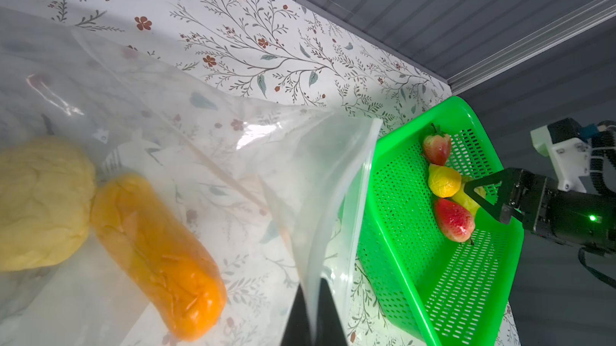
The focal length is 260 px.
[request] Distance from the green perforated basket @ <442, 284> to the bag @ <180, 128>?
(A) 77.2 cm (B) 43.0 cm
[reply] (B)
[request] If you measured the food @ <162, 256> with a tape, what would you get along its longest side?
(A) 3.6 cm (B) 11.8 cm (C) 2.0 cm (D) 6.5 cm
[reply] (B)
